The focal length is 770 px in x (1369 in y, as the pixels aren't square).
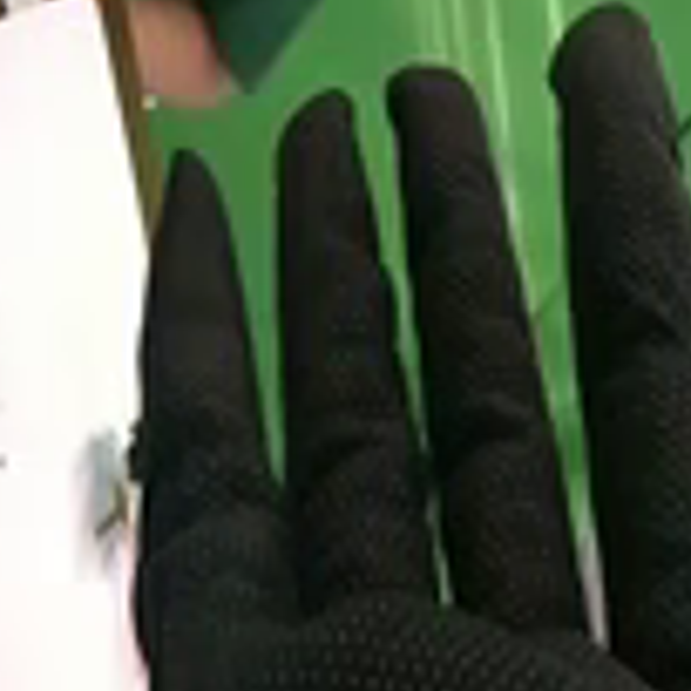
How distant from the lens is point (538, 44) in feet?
4.919

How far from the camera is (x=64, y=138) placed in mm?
390

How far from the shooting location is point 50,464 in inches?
13.01

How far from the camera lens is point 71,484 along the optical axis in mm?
345

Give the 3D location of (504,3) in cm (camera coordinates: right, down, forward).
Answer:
(32.1, -38.7, 149.1)

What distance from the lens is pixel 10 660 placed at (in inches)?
11.02

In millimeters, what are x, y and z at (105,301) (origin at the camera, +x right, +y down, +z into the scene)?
(-122, -14, 413)

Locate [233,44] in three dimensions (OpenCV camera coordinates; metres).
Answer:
(-0.123, -0.192, 0.872)

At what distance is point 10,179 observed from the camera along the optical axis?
329 mm

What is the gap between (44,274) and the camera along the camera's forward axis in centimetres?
34.7

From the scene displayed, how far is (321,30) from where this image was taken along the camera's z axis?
1.479 metres

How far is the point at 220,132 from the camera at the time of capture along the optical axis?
1465mm
